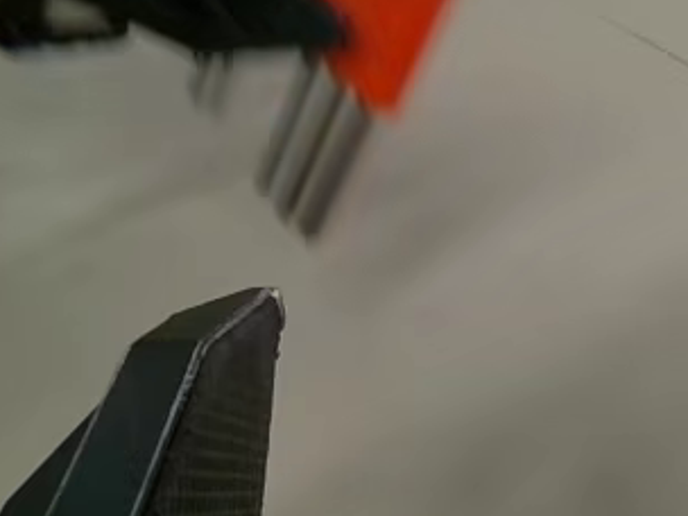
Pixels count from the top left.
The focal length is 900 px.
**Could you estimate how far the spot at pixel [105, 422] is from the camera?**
approx. 70 mm

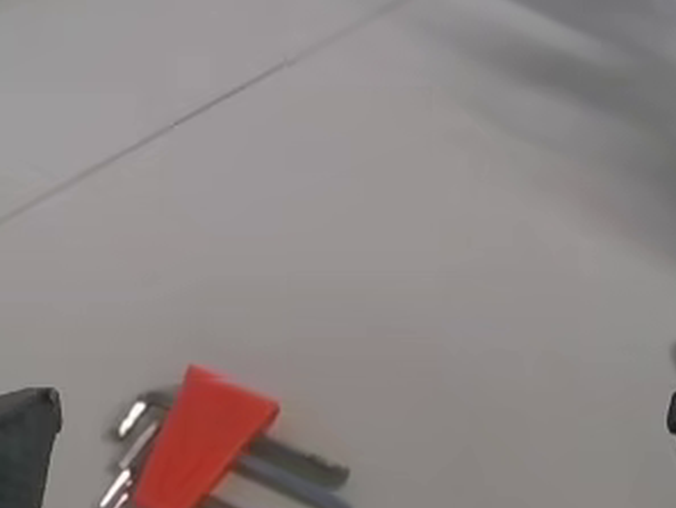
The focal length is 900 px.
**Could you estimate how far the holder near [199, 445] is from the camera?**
approx. 244 mm

